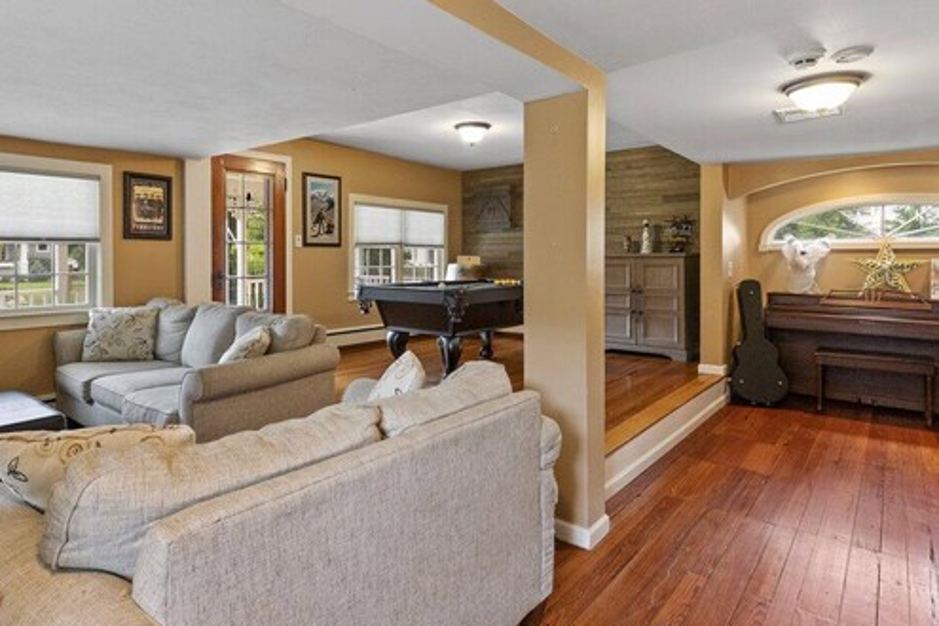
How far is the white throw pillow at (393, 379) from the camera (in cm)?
220.4
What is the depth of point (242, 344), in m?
3.250
